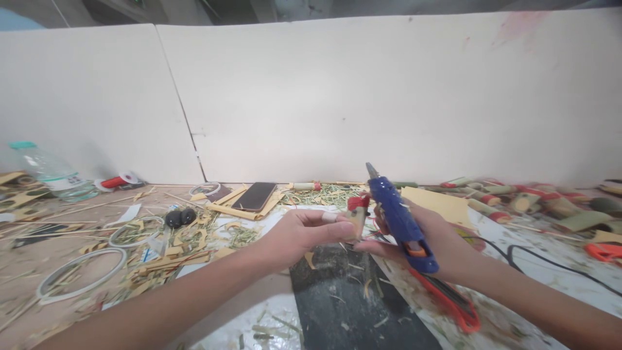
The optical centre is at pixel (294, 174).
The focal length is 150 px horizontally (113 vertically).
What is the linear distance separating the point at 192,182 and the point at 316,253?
0.463 m

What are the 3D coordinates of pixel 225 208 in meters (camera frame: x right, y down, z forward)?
(-0.167, 0.110, 0.373)

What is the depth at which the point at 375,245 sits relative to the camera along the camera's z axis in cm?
16.4

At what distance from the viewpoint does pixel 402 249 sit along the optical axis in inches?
5.52

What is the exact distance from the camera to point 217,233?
304 mm

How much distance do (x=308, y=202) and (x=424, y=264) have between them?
0.290m

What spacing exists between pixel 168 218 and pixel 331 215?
1.152ft

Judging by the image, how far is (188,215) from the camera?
1.129 ft

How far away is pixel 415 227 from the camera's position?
0.130 m

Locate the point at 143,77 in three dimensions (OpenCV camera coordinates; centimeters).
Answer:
(-35.0, -30.2, 35.7)

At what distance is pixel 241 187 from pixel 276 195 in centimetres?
12.6

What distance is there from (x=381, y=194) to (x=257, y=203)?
30.7 centimetres

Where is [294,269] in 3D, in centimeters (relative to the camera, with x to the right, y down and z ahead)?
(0.2, 19.7, 24.1)

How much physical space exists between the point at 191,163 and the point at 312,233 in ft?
1.527

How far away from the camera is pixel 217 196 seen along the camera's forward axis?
435mm

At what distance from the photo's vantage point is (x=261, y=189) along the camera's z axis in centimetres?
45.8

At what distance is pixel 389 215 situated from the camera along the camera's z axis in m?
0.137

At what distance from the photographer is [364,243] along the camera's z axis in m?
0.166
